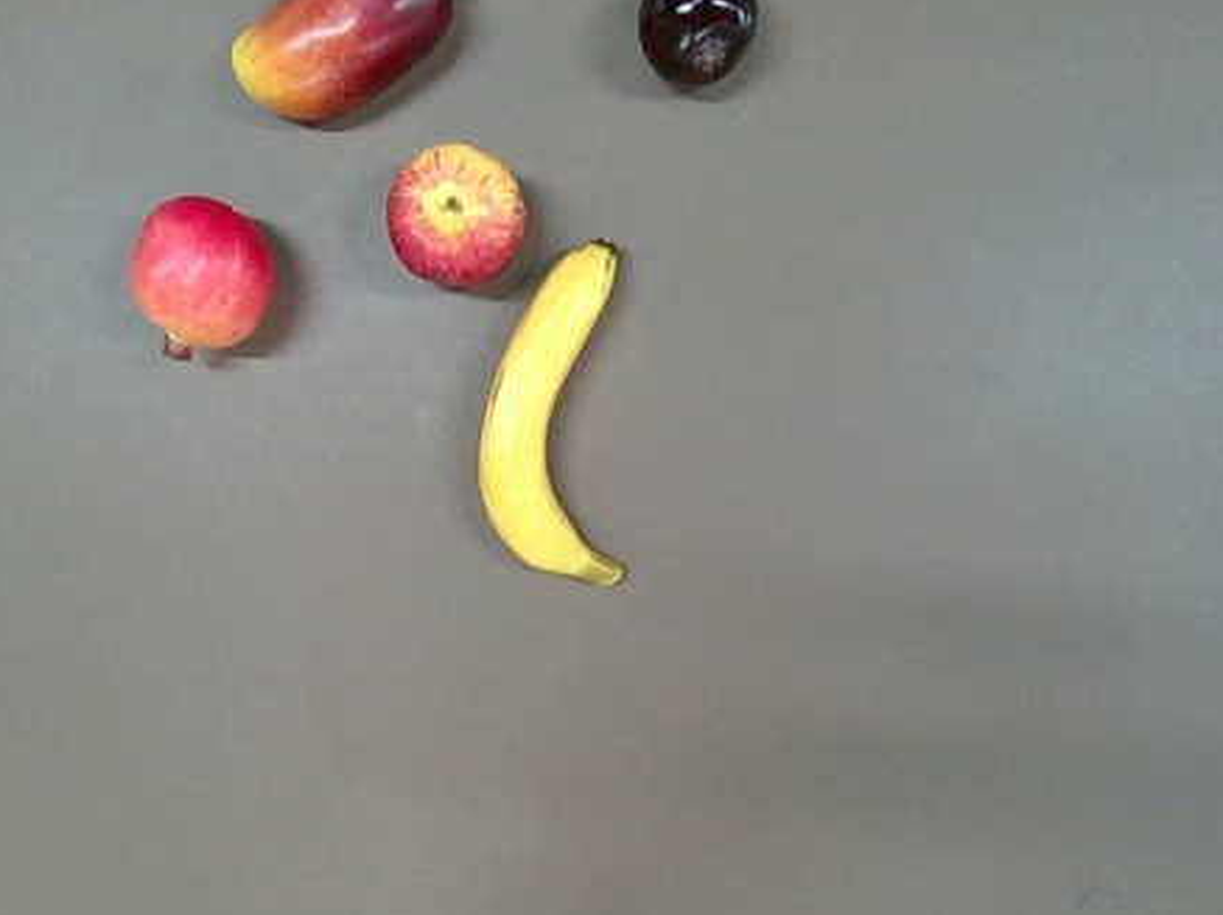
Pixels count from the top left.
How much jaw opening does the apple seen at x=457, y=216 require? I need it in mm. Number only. 71
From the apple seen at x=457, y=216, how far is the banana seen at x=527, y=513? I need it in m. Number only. 0.162
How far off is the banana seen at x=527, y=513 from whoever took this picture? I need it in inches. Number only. 24.1
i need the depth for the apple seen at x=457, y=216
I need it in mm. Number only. 558
